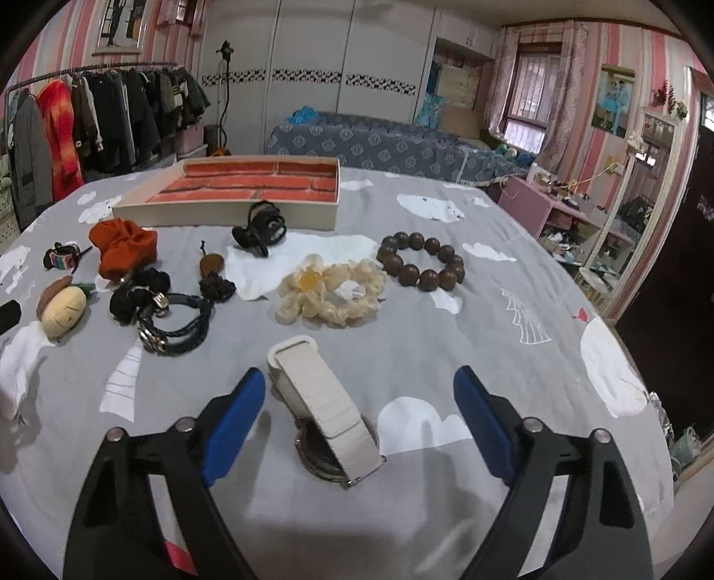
How far do you reckon the tray at (232, 209) is from the white-strapped watch at (323, 408)?
25.7 cm
distance from point (210, 272) to the grey sheet at (491, 338)?
24.3 cm
How far away does the white-strapped watch at (323, 408) sit from the point where this was shot?
11.6 cm
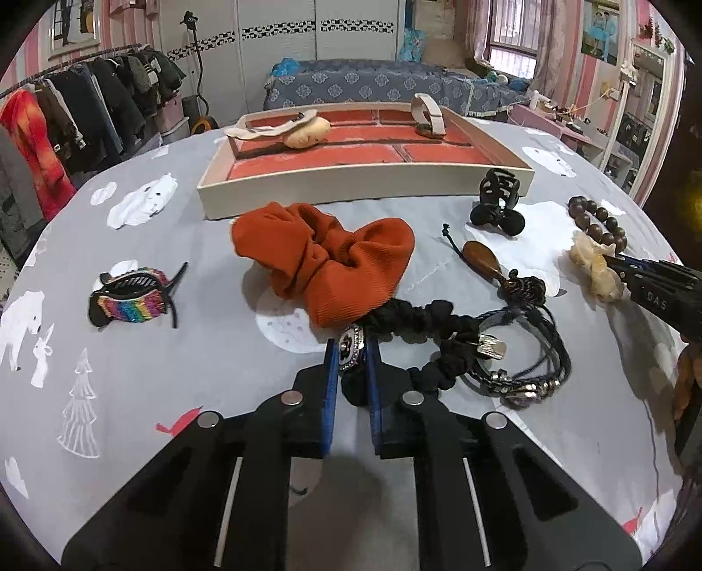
How far do you reckon the red brick-pattern floor at (358, 155) is from the rainbow-striped hair clip at (130, 299)?
26.3 cm
distance from point (541, 336) to the orange ribbed scrunchie at (325, 259)?
13.9 cm
How far away does the orange ribbed scrunchie at (325, 259) sit from the point where this was shot?
13.2 cm
